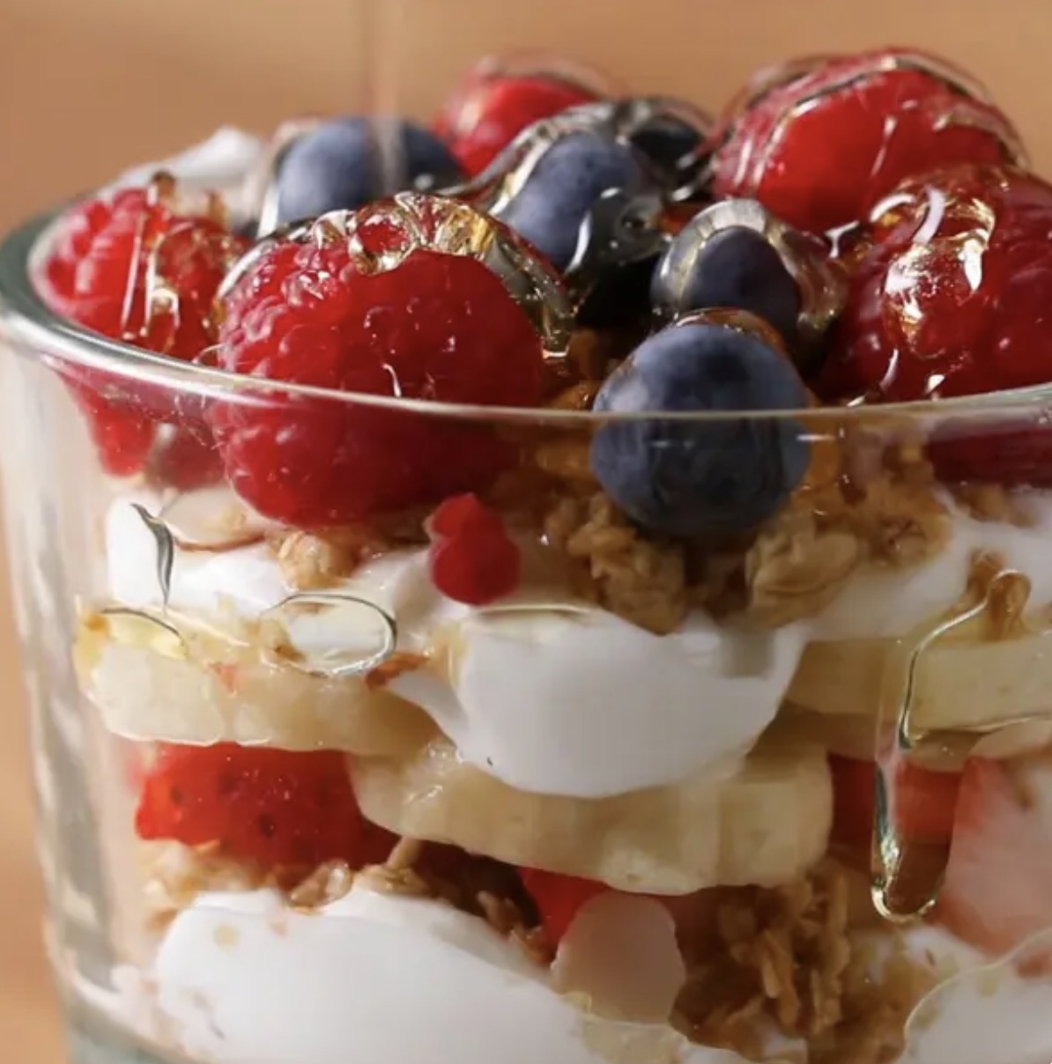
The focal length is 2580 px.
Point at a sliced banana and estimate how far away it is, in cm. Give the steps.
Location: (619, 826)
Endpoints: (364, 809), (828, 830)
Apparent size = sqrt((828 - 364)**2 + (830 - 809)**2) = 464 px
Actual size ~ 3.0 cm
Depth = focal length * actual size / apparent size = 2580 * 3.0 / 464 = 16.7 cm
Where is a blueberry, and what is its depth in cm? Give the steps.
Location: (700, 446)
Endpoints: (637, 520), (765, 343)
Apparent size = sqrt((765 - 637)**2 + (520 - 343)**2) = 218 px
Actual size ~ 1.4 cm
Depth = focal length * actual size / apparent size = 2580 * 1.4 / 218 = 16.6 cm
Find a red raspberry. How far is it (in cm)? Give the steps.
Location: (381, 358)
Endpoints: (218, 432), (530, 327)
Apparent size = sqrt((530 - 218)**2 + (432 - 327)**2) = 329 px
Actual size ~ 2.2 cm
Depth = focal length * actual size / apparent size = 2580 * 2.2 / 329 = 17.3 cm
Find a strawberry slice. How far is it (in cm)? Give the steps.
Location: (259, 804)
Endpoints: (144, 786), (391, 837)
Apparent size = sqrt((391 - 144)**2 + (837 - 786)**2) = 252 px
Actual size ~ 1.7 cm
Depth = focal length * actual size / apparent size = 2580 * 1.7 / 252 = 17.4 cm
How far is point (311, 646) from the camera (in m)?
0.171
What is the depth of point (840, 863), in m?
0.172
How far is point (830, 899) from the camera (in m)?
0.172
